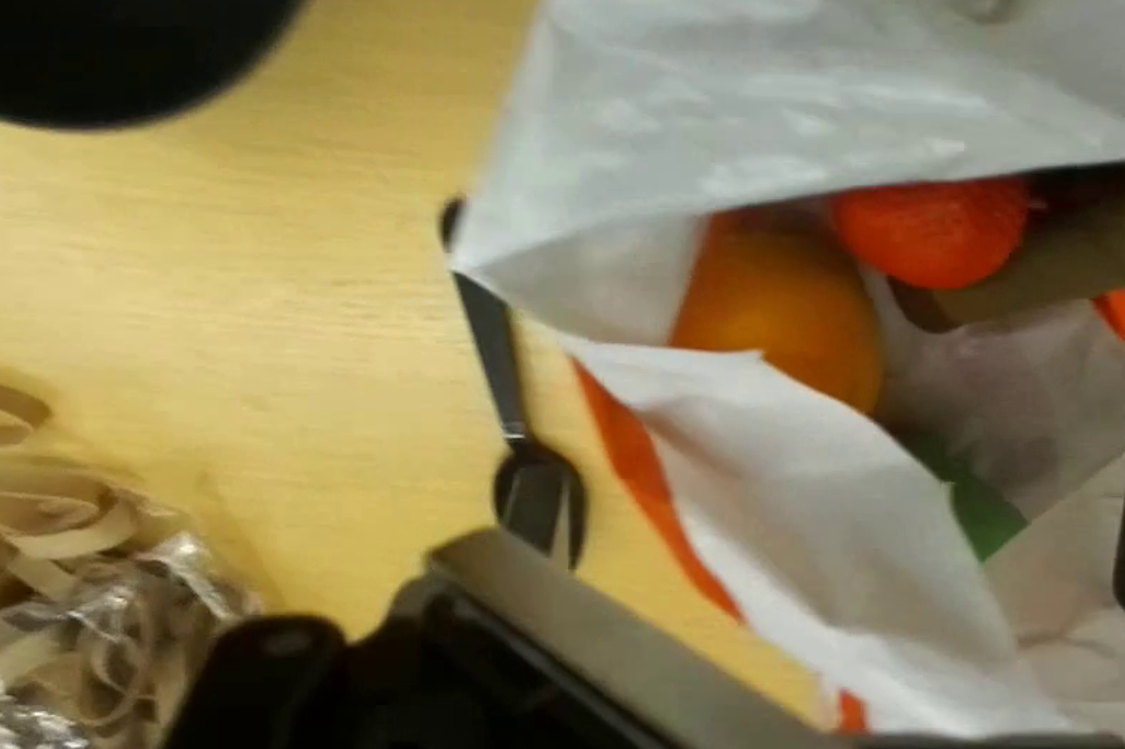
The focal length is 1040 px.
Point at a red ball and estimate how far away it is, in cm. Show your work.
Pixel: (929, 229)
Endpoints: (843, 243), (1024, 231)
Span in pixels = √((1024 - 843)² + (243 - 231)²) = 181 px
True span ≈ 4.3 cm
Distance from the camera = focal length × true span / span in pixels = 1040 × 4.3 / 181 = 24.7 cm
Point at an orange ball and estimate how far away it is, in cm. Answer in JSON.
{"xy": [789, 305], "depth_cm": 27.7}
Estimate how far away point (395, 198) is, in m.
0.342
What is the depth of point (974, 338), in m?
0.342
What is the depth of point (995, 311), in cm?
27.0
